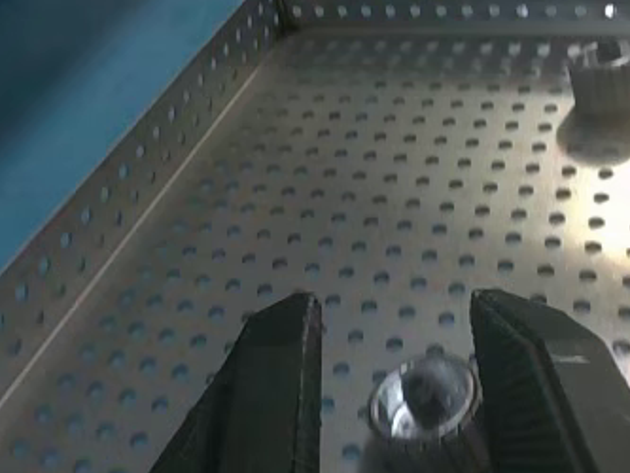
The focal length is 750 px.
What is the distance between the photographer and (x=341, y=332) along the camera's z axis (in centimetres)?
25.7

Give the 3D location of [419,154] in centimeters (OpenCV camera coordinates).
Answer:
(4.3, -3.4, 31.1)

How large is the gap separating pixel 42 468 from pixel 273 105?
0.648 ft

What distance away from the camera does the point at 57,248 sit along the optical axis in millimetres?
304

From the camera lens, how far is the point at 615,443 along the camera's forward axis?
66mm

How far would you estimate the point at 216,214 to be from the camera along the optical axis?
31.6 centimetres

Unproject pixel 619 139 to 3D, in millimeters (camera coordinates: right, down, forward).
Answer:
(122, -39, 296)

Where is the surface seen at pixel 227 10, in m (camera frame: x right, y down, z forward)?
(-0.051, -0.132, 0.439)

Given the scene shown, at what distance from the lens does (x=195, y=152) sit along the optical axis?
35.1cm

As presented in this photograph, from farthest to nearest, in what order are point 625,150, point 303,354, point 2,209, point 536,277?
point 2,209, point 625,150, point 536,277, point 303,354

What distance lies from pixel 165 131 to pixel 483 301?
27.4 cm

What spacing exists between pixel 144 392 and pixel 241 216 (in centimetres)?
8.7

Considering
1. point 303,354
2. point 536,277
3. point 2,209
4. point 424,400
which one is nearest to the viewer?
point 303,354

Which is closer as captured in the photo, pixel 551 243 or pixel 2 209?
pixel 551 243

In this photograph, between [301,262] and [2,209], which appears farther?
[2,209]

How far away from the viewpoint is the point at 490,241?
26.9 cm

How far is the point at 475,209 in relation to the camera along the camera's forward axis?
0.283m

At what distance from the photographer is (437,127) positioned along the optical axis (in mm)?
322

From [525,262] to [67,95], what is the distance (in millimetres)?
277

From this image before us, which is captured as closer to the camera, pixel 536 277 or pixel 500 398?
pixel 500 398

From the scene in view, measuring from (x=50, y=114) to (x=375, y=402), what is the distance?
27.5 centimetres

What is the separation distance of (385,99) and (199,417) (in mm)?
286

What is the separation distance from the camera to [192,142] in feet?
1.168
